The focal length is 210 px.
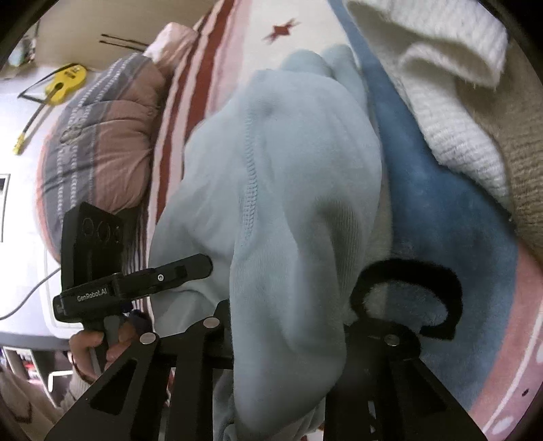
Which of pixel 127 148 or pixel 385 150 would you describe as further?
pixel 127 148

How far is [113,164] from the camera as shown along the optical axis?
364 millimetres

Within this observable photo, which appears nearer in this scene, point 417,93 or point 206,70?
point 417,93

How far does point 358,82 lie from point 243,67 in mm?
175

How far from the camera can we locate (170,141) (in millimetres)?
360

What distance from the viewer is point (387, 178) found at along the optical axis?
9.7cm

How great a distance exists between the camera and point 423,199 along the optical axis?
0.273ft

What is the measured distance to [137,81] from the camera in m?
0.369

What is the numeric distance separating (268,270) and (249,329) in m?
0.022

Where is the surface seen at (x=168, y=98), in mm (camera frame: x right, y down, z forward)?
(-271, -367, 447)

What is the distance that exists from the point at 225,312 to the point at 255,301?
2.5 centimetres

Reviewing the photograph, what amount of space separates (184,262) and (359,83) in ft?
0.566

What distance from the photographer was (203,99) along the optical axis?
26.9cm

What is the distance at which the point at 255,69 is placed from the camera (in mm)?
185

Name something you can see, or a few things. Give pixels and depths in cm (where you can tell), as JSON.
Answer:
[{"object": "white knit garment", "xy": [451, 101]}, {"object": "striped pillow", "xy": [101, 142], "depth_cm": 33.0}]

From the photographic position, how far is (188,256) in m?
0.159

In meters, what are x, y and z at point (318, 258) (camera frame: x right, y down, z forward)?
(0.017, 0.009, 0.067)
